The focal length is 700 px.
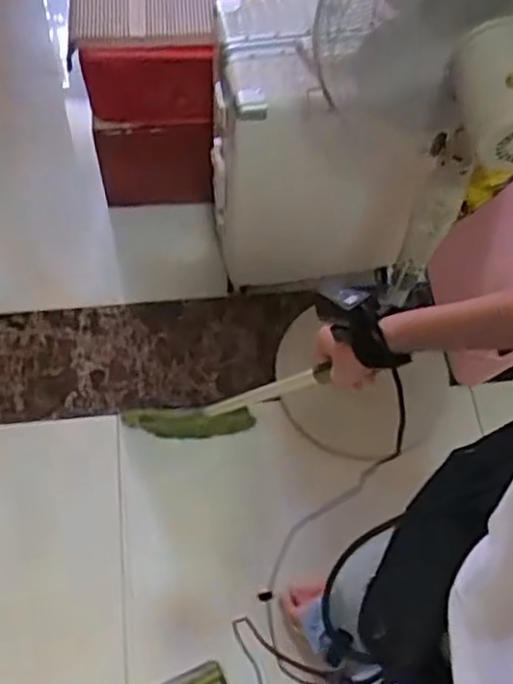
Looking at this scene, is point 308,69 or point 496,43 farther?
point 308,69

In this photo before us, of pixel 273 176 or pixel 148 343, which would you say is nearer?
pixel 273 176

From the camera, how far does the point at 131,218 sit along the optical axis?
212.1 cm

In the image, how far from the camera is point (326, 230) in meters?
1.601

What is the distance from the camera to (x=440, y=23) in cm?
97.9

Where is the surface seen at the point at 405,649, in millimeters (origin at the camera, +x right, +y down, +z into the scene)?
(106, 219, 504)

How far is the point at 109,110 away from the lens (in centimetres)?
151.1

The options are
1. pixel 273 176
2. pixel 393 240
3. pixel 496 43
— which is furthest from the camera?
pixel 393 240

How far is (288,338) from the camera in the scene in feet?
5.398

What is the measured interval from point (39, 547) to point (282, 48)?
3.694ft

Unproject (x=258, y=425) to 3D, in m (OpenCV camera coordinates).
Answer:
(0.005, 0.183, 1.545)

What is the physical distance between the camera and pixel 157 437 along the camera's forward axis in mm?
1529

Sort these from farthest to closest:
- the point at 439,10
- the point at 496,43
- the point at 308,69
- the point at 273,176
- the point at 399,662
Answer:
the point at 273,176 → the point at 308,69 → the point at 439,10 → the point at 496,43 → the point at 399,662

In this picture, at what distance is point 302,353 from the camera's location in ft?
5.391

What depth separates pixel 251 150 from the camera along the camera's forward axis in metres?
1.306

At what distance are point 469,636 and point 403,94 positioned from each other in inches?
32.39

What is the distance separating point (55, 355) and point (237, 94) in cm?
77.5

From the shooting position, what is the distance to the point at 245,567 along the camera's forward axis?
1530mm

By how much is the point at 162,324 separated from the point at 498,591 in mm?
1303

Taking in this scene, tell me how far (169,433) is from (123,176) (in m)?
0.641

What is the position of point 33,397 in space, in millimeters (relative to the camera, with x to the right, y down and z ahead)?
(-505, 125, 1581)

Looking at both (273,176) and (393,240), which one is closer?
(273,176)

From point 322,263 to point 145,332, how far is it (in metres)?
0.462
